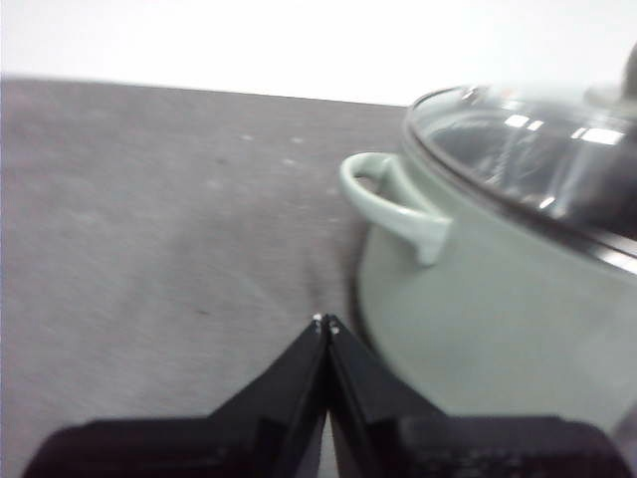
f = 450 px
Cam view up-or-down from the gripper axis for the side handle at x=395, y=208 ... Up
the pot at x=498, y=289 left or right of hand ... Right
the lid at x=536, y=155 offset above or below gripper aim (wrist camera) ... Up: 0.7 in
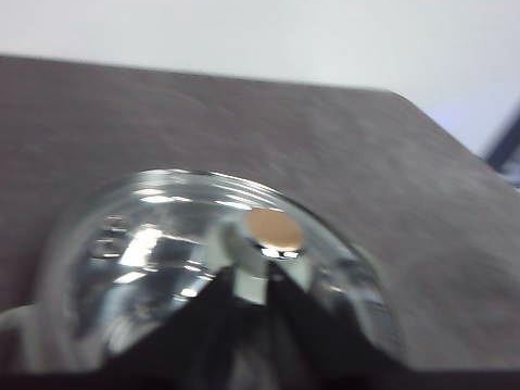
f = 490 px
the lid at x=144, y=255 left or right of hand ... Left
